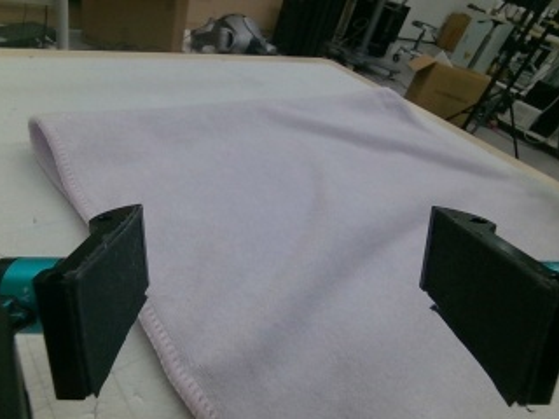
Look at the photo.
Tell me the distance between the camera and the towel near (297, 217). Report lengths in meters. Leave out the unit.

0.232

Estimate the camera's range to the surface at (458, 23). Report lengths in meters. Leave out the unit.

4.006

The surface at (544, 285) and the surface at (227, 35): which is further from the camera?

surface at (227, 35)

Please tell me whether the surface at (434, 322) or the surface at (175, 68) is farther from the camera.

surface at (175, 68)

